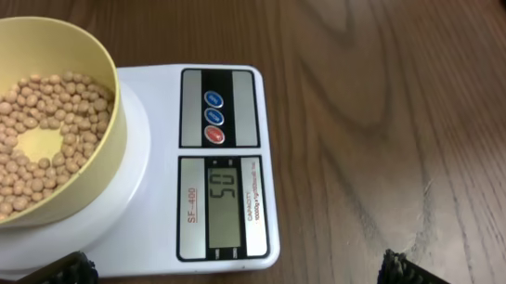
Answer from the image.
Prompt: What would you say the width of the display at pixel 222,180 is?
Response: 19mm.

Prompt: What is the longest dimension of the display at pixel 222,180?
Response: 51mm.

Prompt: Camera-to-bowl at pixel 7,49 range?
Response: 179mm.

